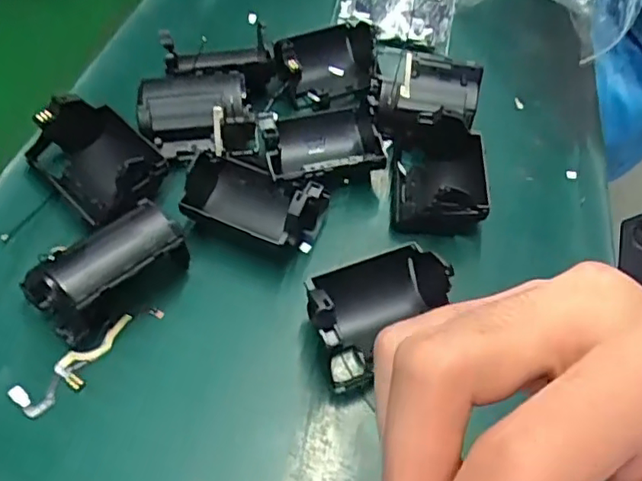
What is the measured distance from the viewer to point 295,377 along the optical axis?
0.298 m

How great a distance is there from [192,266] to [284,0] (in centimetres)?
28.0

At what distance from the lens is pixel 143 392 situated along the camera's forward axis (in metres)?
0.289

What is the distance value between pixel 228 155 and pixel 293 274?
0.087m

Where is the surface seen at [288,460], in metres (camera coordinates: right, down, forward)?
(-0.014, 0.099, 0.272)

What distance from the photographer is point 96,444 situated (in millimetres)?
273

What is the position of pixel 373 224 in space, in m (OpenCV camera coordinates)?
(0.033, -0.010, 0.367)

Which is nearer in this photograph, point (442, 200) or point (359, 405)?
point (359, 405)

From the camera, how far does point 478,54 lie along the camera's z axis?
0.472 meters

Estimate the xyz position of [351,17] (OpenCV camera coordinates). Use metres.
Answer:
(0.025, -0.176, 0.465)

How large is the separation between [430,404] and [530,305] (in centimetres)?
3.5

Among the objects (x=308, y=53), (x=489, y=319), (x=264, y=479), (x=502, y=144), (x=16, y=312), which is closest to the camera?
(x=489, y=319)

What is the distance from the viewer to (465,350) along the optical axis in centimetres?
13.4

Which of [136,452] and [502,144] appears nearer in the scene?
[136,452]

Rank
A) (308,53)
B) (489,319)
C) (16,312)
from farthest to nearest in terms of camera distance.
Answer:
1. (308,53)
2. (16,312)
3. (489,319)

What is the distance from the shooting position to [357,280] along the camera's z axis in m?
0.305

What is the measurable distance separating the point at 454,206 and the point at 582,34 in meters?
0.216

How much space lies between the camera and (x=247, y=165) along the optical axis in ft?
1.176

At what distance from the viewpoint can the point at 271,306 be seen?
32.7cm

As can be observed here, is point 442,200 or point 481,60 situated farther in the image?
point 481,60

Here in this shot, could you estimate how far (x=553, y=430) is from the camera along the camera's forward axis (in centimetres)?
12.0

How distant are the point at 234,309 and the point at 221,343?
0.023 m

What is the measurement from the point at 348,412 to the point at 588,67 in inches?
12.90
